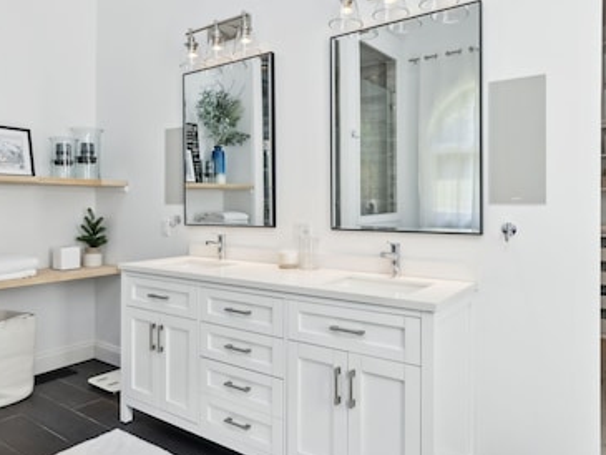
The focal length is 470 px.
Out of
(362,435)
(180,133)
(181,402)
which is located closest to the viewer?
(362,435)

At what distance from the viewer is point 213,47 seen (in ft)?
8.96

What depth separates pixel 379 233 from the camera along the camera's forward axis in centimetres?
227

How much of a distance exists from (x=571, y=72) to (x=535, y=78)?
12 centimetres

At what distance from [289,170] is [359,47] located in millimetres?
719

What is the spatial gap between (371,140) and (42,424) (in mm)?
2266

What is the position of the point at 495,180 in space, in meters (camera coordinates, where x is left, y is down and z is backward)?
(-0.78, -0.20, -1.94)

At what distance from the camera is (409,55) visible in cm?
214

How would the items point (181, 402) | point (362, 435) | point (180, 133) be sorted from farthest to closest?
1. point (180, 133)
2. point (181, 402)
3. point (362, 435)

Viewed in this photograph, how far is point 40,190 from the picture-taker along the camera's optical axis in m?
3.24

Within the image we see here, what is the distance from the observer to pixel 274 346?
6.47 ft

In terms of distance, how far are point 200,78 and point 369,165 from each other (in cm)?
130

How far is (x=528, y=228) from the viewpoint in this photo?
1881 mm

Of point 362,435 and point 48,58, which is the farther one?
point 48,58

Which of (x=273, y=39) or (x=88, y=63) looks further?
(x=88, y=63)

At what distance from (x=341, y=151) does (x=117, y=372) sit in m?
2.21

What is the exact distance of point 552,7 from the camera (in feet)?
5.84

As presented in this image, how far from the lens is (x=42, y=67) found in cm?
320

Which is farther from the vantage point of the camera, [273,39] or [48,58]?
[48,58]

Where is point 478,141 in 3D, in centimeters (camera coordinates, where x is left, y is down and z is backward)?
(-73, -36, -197)

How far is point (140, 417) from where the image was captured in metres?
2.66

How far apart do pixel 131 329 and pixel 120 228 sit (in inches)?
43.8

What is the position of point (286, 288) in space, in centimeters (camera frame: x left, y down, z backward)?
(7, 24, -192)
